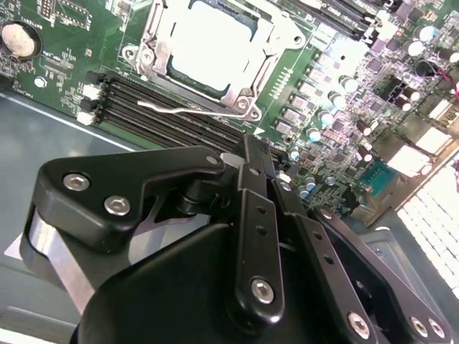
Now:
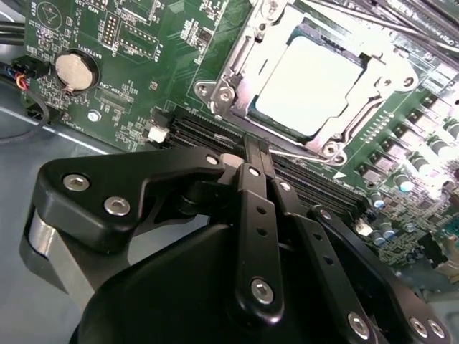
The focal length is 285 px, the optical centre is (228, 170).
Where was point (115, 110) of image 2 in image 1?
[58, 76]
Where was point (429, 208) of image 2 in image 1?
[343, 161]
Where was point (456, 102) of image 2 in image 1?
[341, 58]
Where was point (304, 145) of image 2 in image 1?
[220, 100]
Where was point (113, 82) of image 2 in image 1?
[54, 51]
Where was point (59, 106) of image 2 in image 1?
[10, 74]
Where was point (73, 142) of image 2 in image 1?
[24, 107]
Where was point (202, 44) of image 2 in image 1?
[124, 13]
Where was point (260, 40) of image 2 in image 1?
[167, 6]
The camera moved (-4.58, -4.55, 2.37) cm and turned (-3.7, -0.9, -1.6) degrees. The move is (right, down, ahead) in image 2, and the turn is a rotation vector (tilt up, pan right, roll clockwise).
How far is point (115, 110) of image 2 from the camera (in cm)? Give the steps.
In image 1: (58, 76)
Lens distortion: small
With the camera's turn undone = (58, 76) rotated by (3.7, 0.9, 1.6) degrees = (63, 51)
Parallax in y = 51 - 110 = -59 px
Pixels from centre = 51 - 170 = -119 px
Depth = (focal length · move down - pixels from centre · move ahead) / parallax = (285 · (-4.55) - (-119) · 2.37) / (-59) = (-1296.75 - (-282.03)) / (-59) = -1014.72 / (-59) = 17.2 cm
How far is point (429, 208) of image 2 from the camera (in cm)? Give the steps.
In image 1: (343, 161)
Lens distortion: small
With the camera's turn undone = (343, 161) rotated by (3.7, 0.9, 1.6) degrees = (349, 146)
Parallax in x = 349 - 429 = -80 px
Pixels from centre = 349 - 228 = 121 px
Depth = (focal length · move right - pixels from centre · move ahead) / parallax = (285 · (-4.58) - 121 · 2.37) / (-80) = (-1305.3 - 286.77) / (-80) = -1592.07 / (-80) = 19.9 cm
